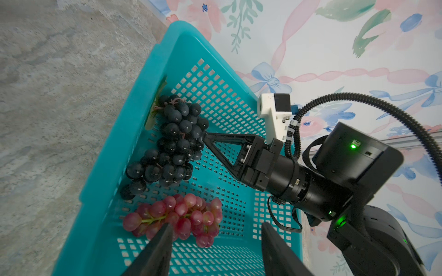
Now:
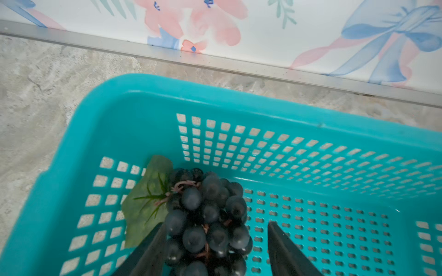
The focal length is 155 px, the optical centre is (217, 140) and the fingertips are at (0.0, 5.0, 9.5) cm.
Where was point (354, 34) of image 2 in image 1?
[255, 75]
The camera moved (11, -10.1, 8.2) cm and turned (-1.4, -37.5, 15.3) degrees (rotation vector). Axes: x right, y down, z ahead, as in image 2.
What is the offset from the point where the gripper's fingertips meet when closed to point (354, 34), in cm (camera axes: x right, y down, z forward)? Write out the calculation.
Match in image 1: (255, 75)
Lens distortion: small
With the camera's turn undone = (255, 75) rotated by (1.4, 37.5, -15.3) degrees = (374, 9)
Disparity in y = 9 - 34 = -25 px
Pixels from centre = 9 - 140 = -131 px
Depth = (focal length · move down - pixels from centre · move ahead) / disparity = (155 · (-10.1) - (-131) · 8.2) / (-25) = (-1565.5 - (-1074.2)) / (-25) = -491.3 / (-25) = 19.7 cm
Right of the camera ≈ 17.4 cm
Down from the camera ≈ -12.7 cm
Offset = (right, down, depth) - fingertips = (17.4, -12.7, 19.7) - (0.0, 5.0, 9.5) = (17.4, -17.7, 10.2) cm
Between the fingers? no
